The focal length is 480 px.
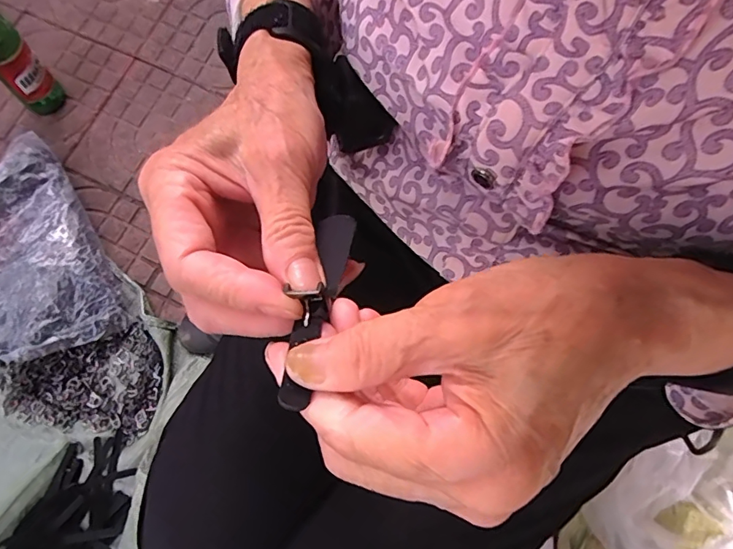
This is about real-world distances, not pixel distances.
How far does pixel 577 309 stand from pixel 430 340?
43mm

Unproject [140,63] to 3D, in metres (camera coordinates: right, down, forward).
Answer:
(-0.411, -0.380, 0.865)

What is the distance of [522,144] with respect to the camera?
0.680 ft

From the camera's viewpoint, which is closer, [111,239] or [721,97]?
[721,97]

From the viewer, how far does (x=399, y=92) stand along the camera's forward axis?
0.259 metres

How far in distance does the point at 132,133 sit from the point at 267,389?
0.676 m

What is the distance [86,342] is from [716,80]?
2.390 ft

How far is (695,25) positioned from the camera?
6.87 inches

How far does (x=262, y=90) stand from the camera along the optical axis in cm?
21.5

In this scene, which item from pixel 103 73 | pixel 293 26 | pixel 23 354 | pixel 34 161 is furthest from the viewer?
pixel 103 73

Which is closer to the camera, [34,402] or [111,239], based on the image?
[34,402]

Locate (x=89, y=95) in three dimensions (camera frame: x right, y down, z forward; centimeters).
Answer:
(-49.2, -31.4, 83.2)

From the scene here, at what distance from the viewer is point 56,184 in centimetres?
72.2

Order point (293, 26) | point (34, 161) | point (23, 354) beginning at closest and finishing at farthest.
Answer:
point (293, 26), point (23, 354), point (34, 161)

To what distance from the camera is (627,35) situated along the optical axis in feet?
0.615

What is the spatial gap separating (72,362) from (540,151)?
0.697m

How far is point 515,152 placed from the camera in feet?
0.691

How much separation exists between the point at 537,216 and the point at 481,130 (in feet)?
0.156

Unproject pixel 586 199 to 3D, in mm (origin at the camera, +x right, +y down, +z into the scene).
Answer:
(92, -31, 221)

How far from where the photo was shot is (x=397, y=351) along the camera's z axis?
0.496 ft

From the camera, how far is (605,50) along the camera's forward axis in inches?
7.59

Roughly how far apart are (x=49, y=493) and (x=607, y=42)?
0.758 meters

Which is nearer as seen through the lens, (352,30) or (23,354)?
(352,30)
